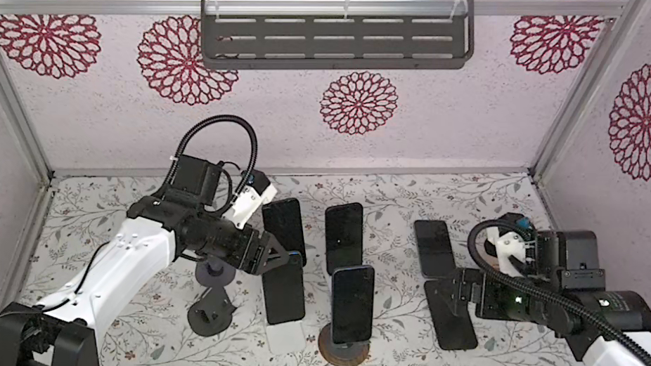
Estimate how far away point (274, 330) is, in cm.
95.2
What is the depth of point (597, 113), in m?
1.081
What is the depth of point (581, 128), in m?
1.138
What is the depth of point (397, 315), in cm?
100.4
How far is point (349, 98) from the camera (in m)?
1.144
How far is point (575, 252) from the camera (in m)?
0.593
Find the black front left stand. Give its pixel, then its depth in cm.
(214, 311), 94.6 cm
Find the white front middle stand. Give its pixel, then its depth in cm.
(287, 338), 95.8 cm
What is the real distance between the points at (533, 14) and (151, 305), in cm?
92.0
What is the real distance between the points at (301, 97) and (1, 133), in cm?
64.7
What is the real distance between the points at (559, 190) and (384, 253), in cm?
48.7
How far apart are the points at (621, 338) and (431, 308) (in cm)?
50.3
